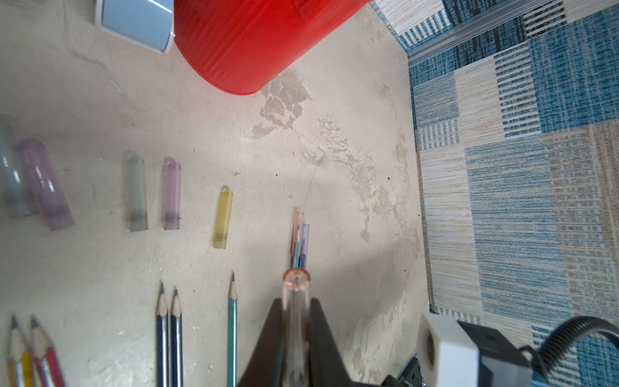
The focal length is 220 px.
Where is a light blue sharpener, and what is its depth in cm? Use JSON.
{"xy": [140, 20], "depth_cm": 12.9}
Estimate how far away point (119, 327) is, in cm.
13.8
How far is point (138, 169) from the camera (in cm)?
15.3
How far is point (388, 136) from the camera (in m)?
0.48
